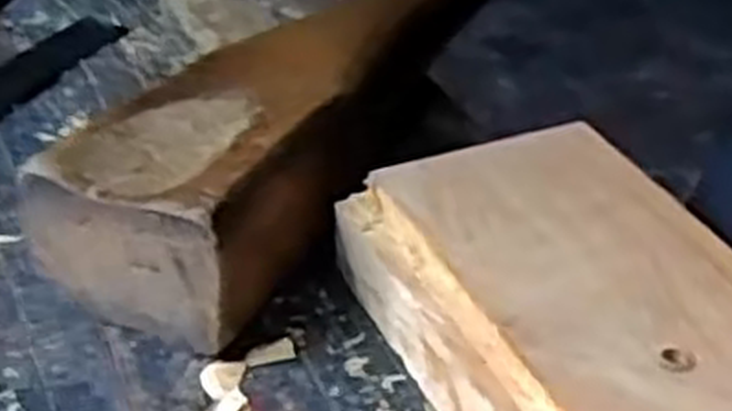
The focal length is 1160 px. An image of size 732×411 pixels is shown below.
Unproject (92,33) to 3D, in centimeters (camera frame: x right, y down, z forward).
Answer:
(-10.8, -6.8, 46.1)

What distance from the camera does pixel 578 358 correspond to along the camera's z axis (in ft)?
0.867

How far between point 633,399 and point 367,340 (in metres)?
0.084

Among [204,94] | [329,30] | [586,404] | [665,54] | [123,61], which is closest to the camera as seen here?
[586,404]

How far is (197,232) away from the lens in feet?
0.926

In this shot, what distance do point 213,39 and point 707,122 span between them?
0.970 meters

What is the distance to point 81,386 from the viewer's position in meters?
0.301

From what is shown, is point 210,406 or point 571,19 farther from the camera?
point 571,19

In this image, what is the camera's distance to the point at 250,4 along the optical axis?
1.583 feet

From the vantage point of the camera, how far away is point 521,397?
0.857ft

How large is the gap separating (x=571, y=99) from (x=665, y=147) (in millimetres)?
122

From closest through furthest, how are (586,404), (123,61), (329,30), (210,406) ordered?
(586,404) < (210,406) < (329,30) < (123,61)

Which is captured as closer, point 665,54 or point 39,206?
point 39,206

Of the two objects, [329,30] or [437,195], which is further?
[329,30]

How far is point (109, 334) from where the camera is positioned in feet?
1.038

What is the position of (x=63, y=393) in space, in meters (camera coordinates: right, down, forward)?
(-0.079, 0.049, 0.299)

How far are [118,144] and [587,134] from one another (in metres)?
0.136

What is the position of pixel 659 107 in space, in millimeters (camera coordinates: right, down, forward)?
(332, -111, 1340)

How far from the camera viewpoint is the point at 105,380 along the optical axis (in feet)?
0.997

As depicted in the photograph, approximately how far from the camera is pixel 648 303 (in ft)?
0.921

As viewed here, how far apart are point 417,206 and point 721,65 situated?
1.207 m

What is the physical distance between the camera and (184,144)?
1.054 ft
